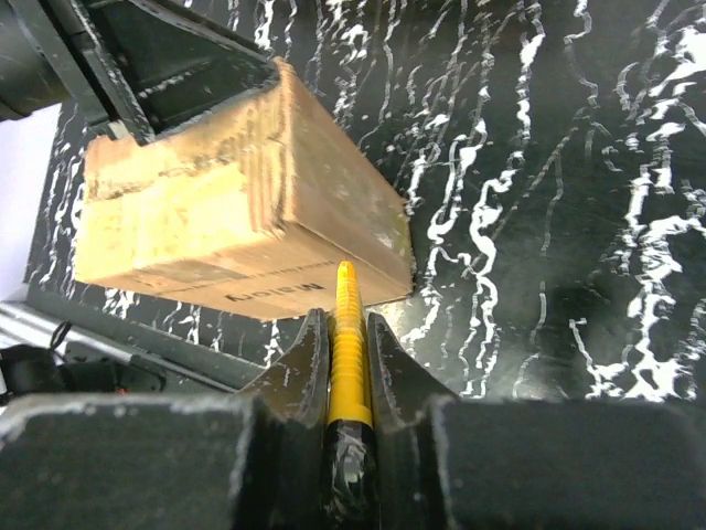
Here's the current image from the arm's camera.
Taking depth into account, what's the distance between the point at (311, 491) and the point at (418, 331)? ~35.3 cm
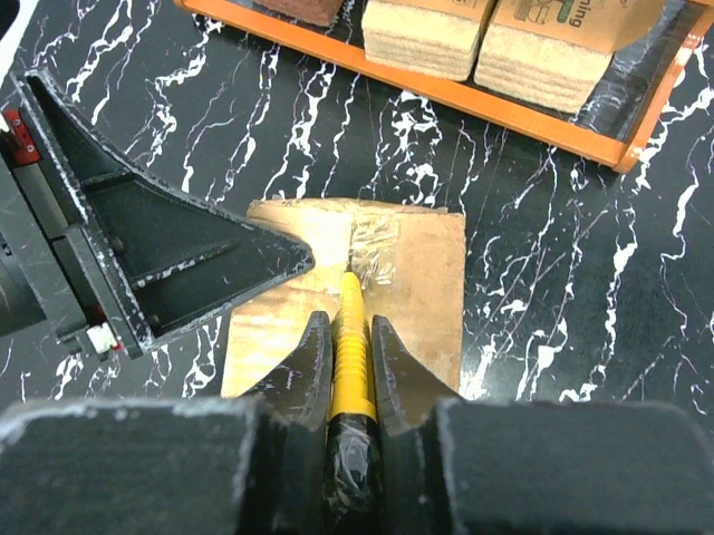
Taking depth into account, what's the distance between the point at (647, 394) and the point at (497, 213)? ~19.5 cm
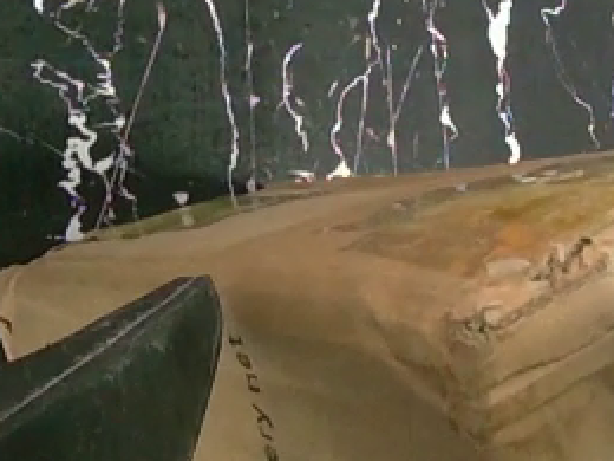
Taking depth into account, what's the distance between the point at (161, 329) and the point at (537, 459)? ~5.4 cm
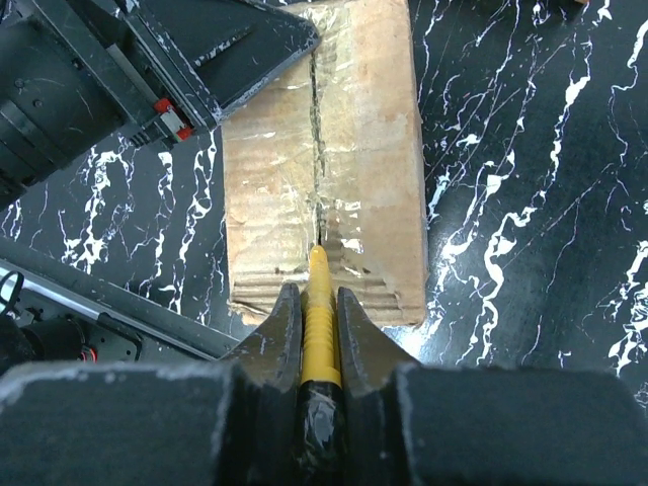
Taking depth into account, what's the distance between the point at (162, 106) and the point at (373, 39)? ~10.6 cm
